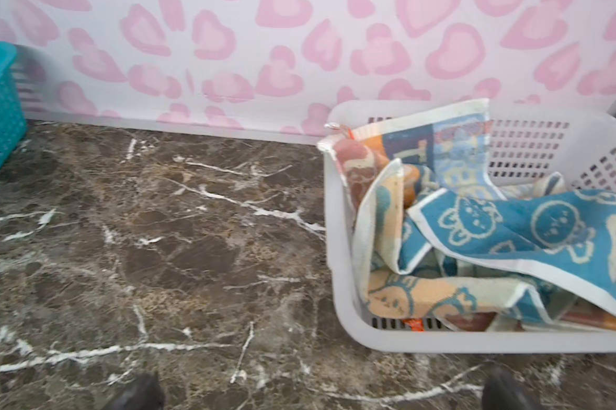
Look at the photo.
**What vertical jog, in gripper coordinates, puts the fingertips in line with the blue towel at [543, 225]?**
4.9 in down

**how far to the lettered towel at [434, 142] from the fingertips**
about 14.6 in

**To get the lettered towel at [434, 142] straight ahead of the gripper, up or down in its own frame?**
down

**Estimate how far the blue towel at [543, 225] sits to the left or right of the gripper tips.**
10.2 in to the right

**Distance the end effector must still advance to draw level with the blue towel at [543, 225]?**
about 10.9 in

